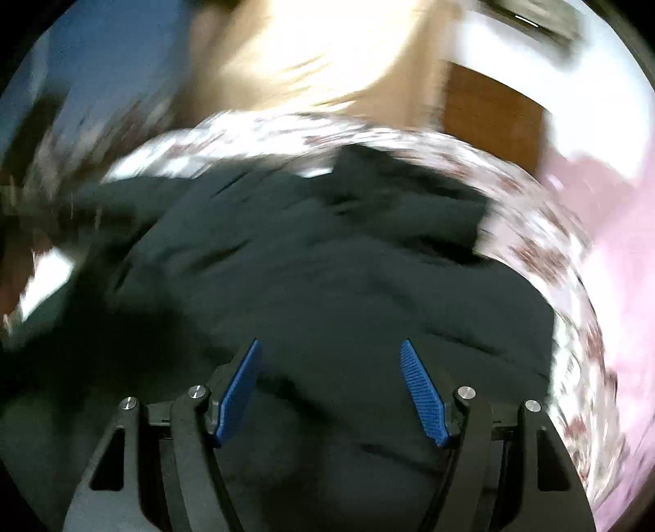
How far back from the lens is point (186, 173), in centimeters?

Roughly 36.2 centimeters.

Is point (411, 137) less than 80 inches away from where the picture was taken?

yep

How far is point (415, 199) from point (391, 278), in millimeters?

Close to 110 millimeters.

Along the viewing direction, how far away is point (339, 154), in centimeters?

It's about 29.8 centimeters away.

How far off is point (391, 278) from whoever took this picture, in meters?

It's about 0.255 meters away.

